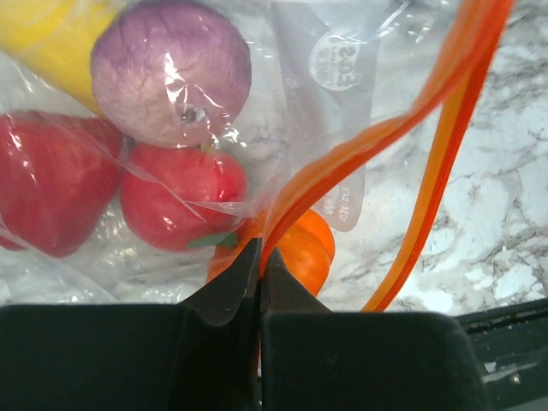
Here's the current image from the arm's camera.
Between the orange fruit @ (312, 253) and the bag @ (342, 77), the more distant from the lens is the bag.
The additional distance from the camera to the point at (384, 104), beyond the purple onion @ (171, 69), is 10.9 cm.
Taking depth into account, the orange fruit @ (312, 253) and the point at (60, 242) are 16.4 cm apart.
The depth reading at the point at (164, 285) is 27.8 cm.
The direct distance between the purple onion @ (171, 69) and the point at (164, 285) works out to 17.4 cm.
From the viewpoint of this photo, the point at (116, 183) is 22.6 cm away.
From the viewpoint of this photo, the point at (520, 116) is 32.7 cm away.
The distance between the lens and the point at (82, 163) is 20.5 cm.
